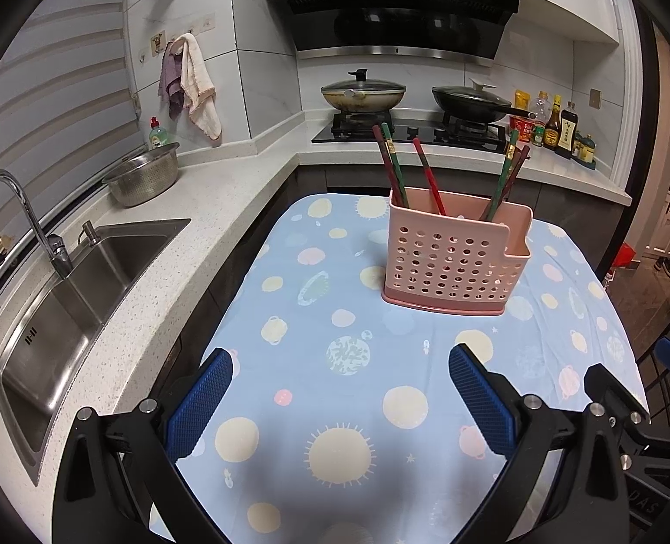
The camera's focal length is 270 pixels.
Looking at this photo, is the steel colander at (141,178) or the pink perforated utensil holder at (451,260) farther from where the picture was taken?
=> the steel colander
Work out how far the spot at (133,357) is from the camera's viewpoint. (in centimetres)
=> Roughly 23.9 cm.
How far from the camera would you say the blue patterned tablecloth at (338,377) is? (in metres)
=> Maybe 0.284 m.
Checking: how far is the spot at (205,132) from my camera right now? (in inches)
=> 27.4 in.
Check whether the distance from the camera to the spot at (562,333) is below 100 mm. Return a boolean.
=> false
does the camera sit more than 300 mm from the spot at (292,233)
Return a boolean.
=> true
